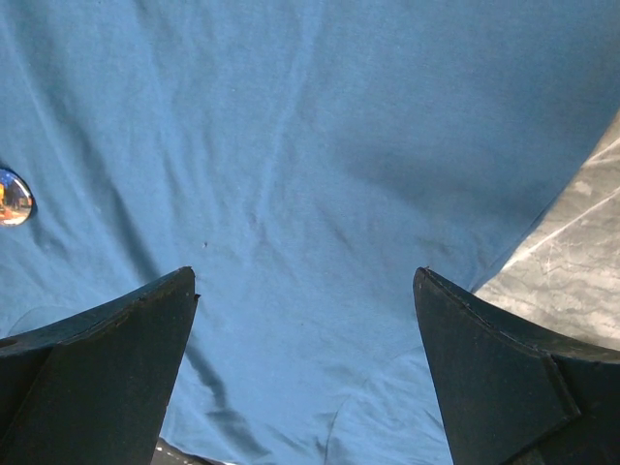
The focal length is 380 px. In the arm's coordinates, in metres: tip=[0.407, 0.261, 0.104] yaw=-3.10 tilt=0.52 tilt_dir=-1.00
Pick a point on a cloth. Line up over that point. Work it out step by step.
Cloth: at (306, 150)
Going straight down, the gripper lands at: (349, 205)
Offset right in the image ≈ -0.025 m
Offset up in the image ≈ 0.030 m
Image right, in the arm's axes = (cos(yaw), sin(yaw)) = (cos(-3.10), sin(-3.10)) = (-0.999, -0.042)
Image up, in the arm's axes = (-sin(yaw), cos(yaw)) = (0.042, -0.999)
Move = offset right * image right + offset up * image up = -0.025 * (-0.999, -0.042) + 0.030 * (0.042, -0.999) = (0.026, -0.029) m
New position = tip + move = (0.407, 0.261) + (0.026, -0.029) = (0.433, 0.232) m
Length of the move = sqrt(0.026^2 + (-0.029)^2) = 0.039 m
Lined up already (within 0.02 m)? 0.039 >= 0.02, so no
